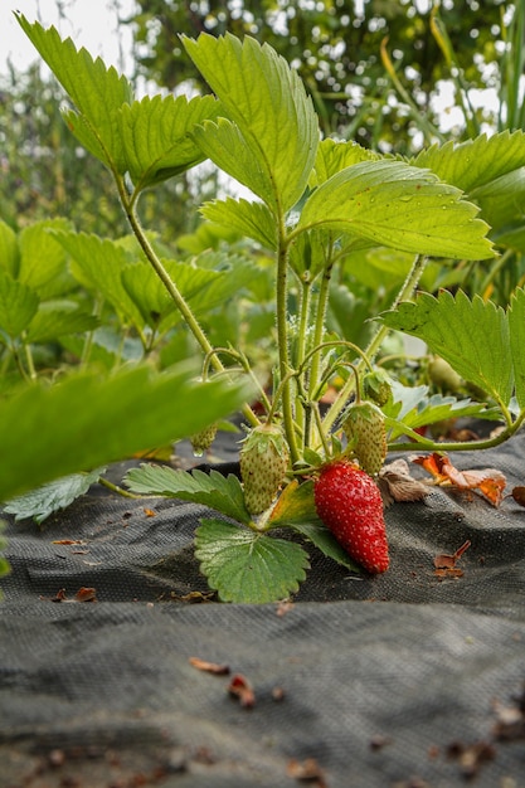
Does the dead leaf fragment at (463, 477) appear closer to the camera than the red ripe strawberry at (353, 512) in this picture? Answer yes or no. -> no
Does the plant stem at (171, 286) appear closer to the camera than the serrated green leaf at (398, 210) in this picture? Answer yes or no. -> no
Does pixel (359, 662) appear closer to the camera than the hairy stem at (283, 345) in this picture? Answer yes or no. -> yes
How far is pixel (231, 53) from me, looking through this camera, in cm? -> ~40.9 centimetres
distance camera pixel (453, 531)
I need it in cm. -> ~50.1 centimetres
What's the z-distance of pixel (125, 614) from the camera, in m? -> ~0.393 metres
